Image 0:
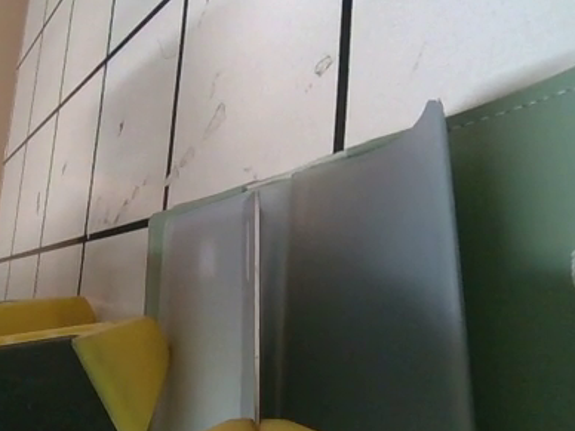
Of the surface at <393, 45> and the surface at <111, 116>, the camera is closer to the surface at <393, 45>.
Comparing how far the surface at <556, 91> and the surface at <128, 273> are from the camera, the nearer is the surface at <556, 91>.
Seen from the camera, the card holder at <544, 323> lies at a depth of 0.09 m.
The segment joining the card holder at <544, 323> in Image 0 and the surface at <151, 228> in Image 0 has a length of 0.15 m.
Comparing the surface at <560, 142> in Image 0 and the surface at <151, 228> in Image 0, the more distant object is the surface at <151, 228> in Image 0.
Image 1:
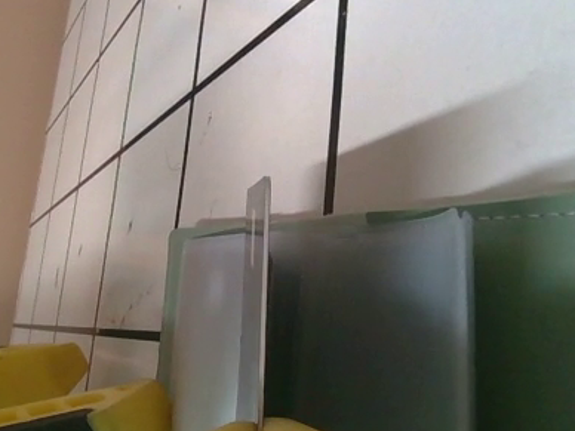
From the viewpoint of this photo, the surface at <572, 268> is 0.09 m away.
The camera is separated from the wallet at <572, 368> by 0.08 m.
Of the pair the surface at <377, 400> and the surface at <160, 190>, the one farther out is the surface at <160, 190>.
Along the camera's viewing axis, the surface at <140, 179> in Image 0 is 0.25 m out.
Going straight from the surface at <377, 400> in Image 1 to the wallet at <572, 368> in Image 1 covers 0.03 m.
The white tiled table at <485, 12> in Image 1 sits 0.11 m from the camera.
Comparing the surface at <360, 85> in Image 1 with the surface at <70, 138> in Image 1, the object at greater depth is the surface at <70, 138> in Image 1.
